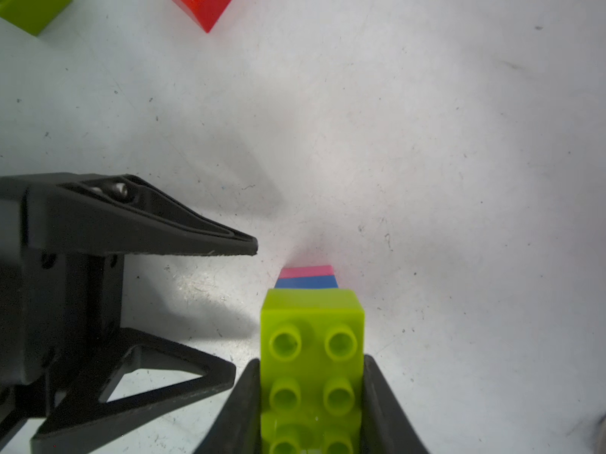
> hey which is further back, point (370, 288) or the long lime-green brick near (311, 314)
point (370, 288)
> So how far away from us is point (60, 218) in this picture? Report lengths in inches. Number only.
3.4
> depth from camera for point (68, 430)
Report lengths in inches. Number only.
4.0
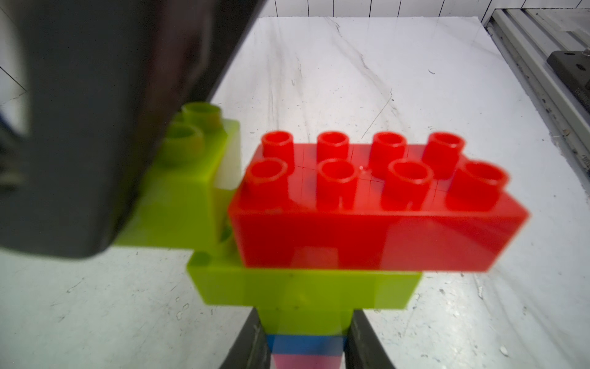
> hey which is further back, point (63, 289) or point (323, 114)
point (323, 114)
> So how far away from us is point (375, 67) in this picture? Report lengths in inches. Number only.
10.9
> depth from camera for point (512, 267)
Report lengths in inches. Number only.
4.9
